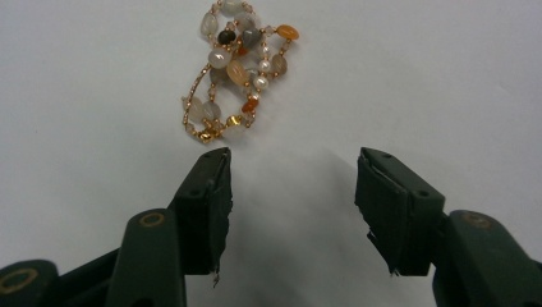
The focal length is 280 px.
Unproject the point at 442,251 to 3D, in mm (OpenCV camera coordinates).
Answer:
(42, 23, 66)

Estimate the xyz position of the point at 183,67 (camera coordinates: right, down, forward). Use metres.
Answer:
(-0.040, -0.040, 0.128)

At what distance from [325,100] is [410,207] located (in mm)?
67

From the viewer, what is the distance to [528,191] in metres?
0.117

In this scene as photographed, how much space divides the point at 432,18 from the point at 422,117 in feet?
0.150

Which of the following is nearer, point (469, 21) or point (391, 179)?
point (391, 179)

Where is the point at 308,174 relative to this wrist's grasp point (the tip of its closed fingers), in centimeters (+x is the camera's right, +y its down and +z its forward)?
(0.8, 0.1, 1.0)

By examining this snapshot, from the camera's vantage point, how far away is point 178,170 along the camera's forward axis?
4.92 inches

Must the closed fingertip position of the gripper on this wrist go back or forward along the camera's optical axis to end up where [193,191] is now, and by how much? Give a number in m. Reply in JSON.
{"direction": "back", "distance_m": 0.040}

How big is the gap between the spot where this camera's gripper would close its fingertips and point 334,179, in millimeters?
22

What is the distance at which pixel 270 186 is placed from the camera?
12.3 cm

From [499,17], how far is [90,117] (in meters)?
0.191

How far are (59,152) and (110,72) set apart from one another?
44 millimetres

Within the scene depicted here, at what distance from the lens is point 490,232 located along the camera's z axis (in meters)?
0.061

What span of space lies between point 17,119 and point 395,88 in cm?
17.4

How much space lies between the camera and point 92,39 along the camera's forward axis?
0.131 m

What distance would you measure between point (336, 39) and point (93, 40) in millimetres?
114

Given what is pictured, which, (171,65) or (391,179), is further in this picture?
(171,65)

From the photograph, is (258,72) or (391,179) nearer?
(391,179)

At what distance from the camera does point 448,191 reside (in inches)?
4.69

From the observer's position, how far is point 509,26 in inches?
4.84

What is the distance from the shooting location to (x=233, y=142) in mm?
124

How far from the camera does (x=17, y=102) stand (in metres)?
0.129

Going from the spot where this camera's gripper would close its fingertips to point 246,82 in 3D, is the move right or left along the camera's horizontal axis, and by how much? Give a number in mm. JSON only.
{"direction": "left", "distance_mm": 19}

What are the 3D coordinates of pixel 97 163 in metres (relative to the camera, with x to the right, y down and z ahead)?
(-0.079, 0.004, 0.126)
